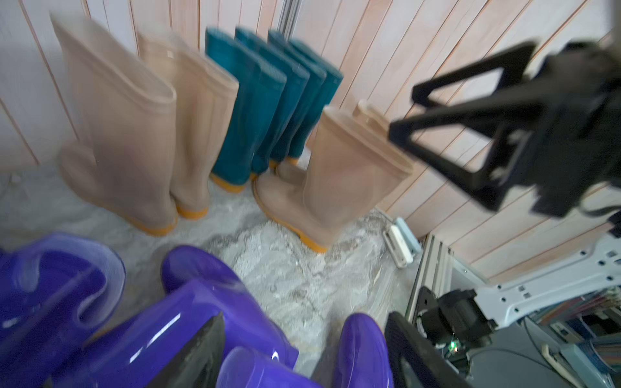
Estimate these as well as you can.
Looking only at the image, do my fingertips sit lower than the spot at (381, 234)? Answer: Yes.
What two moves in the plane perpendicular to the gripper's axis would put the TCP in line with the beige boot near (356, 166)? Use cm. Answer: Shift 8.2 centimeters to the right and 2.4 centimeters down.
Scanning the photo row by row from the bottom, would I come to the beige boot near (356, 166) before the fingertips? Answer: No.
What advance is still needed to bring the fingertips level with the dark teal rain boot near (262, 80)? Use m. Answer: 0.331 meters.
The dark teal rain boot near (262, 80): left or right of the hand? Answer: Easy: left.
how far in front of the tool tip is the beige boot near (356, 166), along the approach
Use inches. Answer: 10.4 inches.
